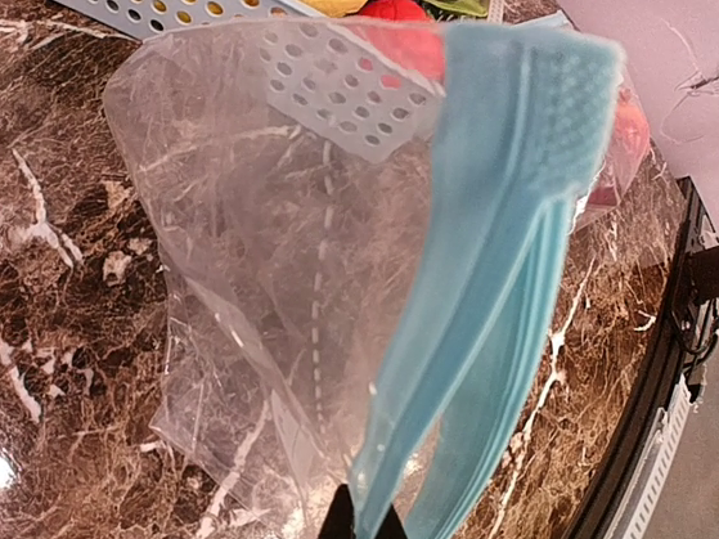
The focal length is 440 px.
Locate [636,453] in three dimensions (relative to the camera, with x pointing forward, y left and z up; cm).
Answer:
(32.9, -25.6, -17.0)

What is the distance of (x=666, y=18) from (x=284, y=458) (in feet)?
2.258

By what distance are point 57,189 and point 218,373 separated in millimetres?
117

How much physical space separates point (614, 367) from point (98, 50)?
0.442 meters

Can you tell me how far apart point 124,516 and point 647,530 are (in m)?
0.447

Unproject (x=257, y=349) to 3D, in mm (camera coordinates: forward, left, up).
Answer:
(202, 48, -38)

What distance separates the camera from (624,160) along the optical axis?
0.971 ft

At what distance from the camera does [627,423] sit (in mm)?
329

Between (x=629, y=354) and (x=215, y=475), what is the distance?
359 mm

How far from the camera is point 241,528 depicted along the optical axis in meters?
0.177

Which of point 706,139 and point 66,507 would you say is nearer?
point 66,507

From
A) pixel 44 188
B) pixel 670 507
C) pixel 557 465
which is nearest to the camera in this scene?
pixel 44 188

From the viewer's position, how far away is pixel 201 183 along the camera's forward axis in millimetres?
207

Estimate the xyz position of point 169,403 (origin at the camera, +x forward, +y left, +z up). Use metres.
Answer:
(0.178, 0.085, -0.060)

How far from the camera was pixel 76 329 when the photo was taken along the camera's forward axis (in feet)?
0.543

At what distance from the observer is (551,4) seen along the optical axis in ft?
1.548

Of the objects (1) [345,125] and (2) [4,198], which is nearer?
(2) [4,198]

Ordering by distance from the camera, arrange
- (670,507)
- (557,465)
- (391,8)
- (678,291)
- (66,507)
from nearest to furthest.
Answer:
(66,507)
(391,8)
(557,465)
(670,507)
(678,291)

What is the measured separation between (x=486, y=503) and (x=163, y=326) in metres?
0.214

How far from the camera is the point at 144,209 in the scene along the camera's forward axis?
19.3cm

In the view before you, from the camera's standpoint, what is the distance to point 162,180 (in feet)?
0.655

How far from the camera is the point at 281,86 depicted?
0.703ft

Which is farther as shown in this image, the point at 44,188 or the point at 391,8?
the point at 391,8
